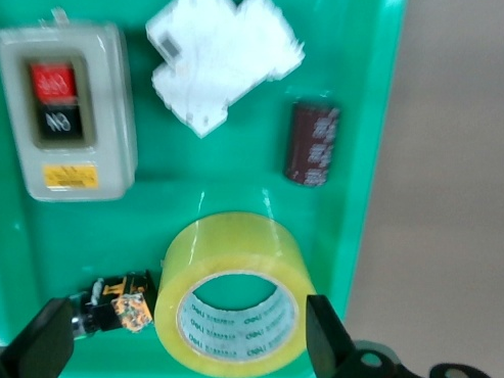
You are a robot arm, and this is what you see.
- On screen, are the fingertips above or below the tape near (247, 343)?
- Above
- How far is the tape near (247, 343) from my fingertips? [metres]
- About 0.153 m
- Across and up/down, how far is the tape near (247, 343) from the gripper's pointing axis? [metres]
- Right 0.034 m and down 0.089 m
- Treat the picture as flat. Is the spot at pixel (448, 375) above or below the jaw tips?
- Below
